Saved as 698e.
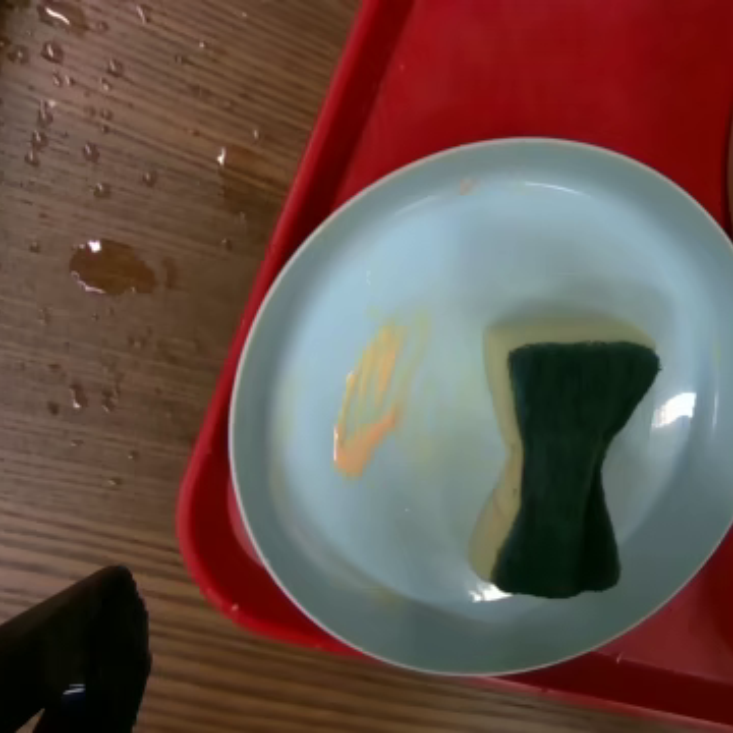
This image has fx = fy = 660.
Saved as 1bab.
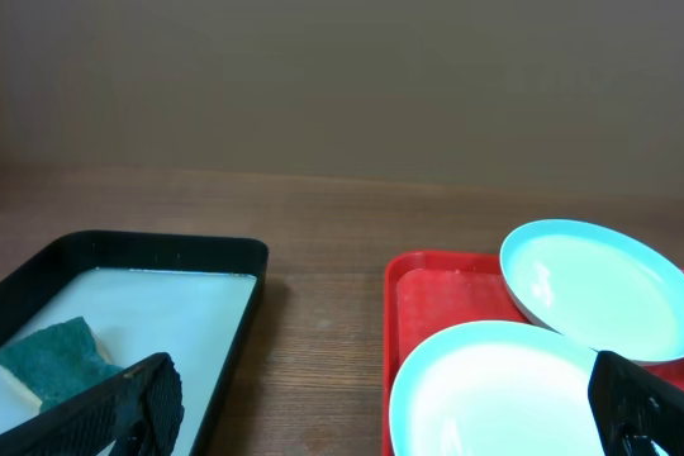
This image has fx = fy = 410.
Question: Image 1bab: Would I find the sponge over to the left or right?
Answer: left

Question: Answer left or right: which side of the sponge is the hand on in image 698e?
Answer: left

